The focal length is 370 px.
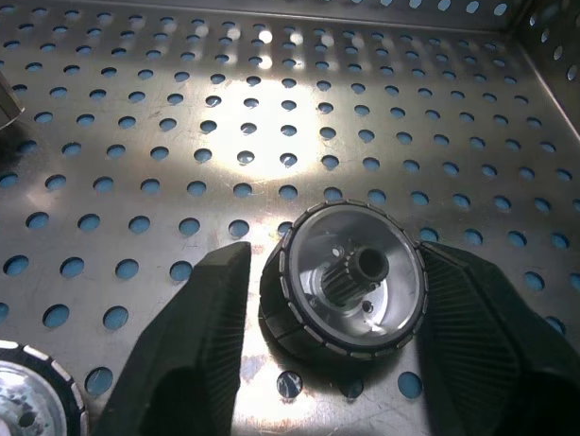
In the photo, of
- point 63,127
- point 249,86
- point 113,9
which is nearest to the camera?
point 63,127

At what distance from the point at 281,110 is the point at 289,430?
0.114 metres

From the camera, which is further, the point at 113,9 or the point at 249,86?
the point at 113,9

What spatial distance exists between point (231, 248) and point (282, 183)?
0.105ft

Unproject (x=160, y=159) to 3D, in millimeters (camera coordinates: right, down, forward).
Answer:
(-46, -20, 131)

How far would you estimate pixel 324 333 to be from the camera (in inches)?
3.18

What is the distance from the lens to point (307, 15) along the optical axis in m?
0.193

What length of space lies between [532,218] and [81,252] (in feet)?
0.483

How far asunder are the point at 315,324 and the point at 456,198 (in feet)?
0.262

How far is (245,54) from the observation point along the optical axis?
0.564 feet

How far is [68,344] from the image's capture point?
9.2cm

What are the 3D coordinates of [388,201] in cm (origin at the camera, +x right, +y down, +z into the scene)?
(3.4, -0.5, 12.6)

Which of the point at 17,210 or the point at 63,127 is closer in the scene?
the point at 17,210

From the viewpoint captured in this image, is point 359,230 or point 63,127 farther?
point 63,127

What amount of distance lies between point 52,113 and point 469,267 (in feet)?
0.501

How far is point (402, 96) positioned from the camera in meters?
0.162

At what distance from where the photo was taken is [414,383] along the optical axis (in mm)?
94

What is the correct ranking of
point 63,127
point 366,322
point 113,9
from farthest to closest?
point 113,9 > point 63,127 > point 366,322

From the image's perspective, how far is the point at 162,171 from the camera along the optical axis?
128mm

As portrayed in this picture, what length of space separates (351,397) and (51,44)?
19.1cm

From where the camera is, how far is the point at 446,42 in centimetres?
19.4

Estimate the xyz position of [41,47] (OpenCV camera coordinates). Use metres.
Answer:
(-0.111, -0.076, 0.165)

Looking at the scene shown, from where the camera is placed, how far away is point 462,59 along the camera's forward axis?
186 millimetres
